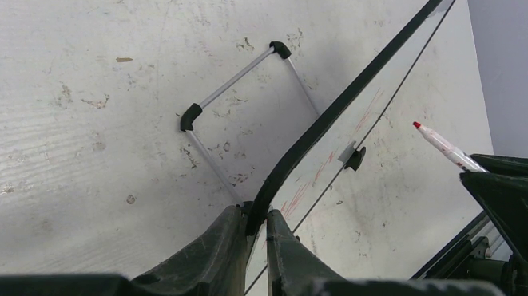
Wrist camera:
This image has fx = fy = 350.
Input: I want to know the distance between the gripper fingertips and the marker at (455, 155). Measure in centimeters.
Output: 17.0 centimetres
